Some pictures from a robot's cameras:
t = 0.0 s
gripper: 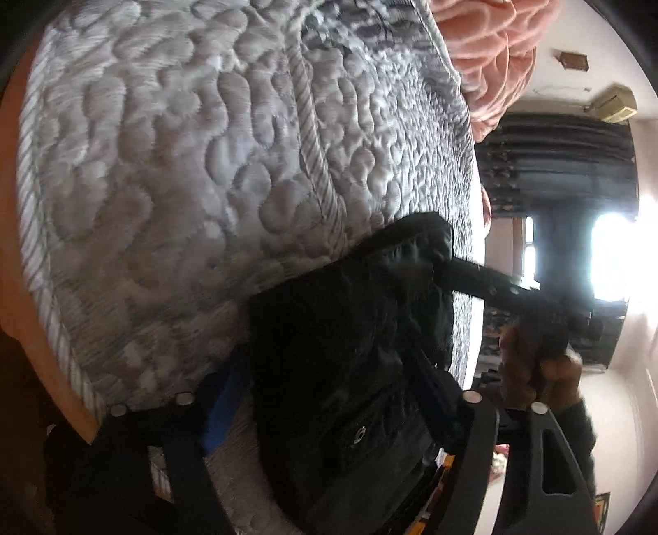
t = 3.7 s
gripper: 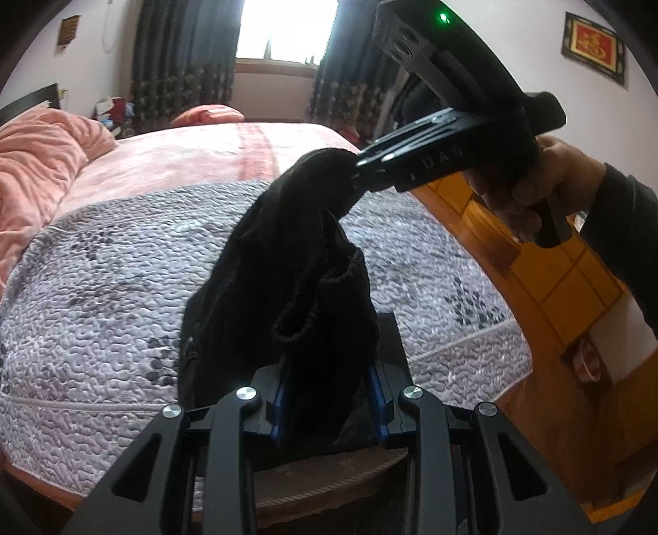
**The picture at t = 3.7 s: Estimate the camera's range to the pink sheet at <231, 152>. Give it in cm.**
About 93.1 cm

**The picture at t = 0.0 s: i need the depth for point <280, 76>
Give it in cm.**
About 10.7 cm

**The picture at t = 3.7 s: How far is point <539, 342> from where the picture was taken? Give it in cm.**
About 125.9 cm

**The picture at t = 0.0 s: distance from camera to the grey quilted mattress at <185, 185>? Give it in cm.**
About 8.0 cm

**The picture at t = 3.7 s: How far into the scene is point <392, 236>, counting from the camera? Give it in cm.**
About 68.9 cm

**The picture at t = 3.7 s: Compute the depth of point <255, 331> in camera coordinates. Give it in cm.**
About 13.0 cm

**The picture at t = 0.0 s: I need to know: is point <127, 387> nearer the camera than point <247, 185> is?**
Yes

